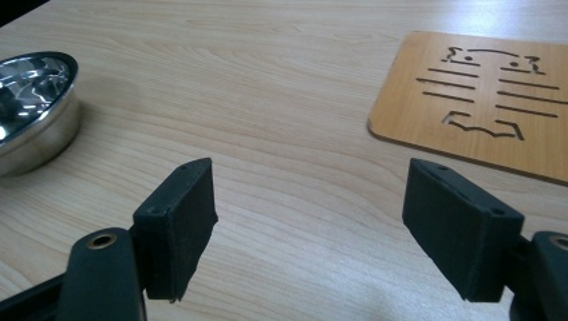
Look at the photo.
greater camera distance (the surface at (363, 122), the surface at (200, 306)): surface at (363, 122)
nearer item, the surface at (490, 292) vs the surface at (249, 232): surface at (490, 292)
depth to the surface at (98, 201) (cm): 20.2
depth at the surface at (389, 142) (cm): 19.8
depth at the surface at (496, 206) (cm): 6.9
